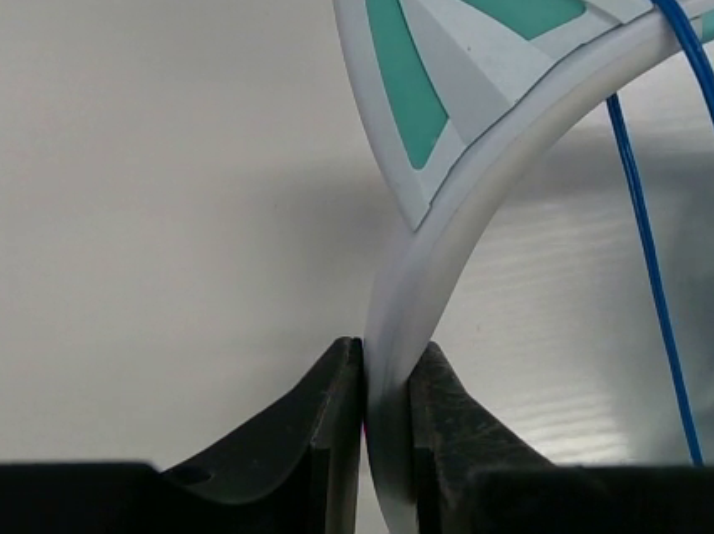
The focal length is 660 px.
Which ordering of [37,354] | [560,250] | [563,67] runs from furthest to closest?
[37,354] → [560,250] → [563,67]

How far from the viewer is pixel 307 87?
0.689 feet

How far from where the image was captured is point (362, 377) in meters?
0.129

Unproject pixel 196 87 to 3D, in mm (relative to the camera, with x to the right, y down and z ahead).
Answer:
(-50, -57, 213)

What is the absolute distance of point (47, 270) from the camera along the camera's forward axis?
8.86 inches

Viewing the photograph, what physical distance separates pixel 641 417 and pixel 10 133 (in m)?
0.227

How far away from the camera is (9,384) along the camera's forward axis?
23.1cm

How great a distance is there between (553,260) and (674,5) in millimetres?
115

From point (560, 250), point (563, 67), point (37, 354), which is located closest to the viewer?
point (563, 67)

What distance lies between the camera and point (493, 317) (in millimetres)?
212

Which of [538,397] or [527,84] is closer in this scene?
[527,84]

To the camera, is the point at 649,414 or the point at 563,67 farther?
the point at 649,414

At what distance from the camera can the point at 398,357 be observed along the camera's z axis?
0.391ft

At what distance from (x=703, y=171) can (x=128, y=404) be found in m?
0.204

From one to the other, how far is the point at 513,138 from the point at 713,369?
0.146 metres

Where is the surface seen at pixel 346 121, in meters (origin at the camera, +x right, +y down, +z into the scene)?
(-0.003, -0.046, 0.210)

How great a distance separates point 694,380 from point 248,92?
17.3cm

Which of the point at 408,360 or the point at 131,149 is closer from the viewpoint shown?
the point at 408,360

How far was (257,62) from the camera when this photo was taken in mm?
211

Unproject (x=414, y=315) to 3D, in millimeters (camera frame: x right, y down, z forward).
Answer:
(10, 9, 117)

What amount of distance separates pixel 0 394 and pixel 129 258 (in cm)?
6.6

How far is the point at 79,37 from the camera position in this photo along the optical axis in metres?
0.216

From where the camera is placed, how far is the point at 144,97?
0.215 meters
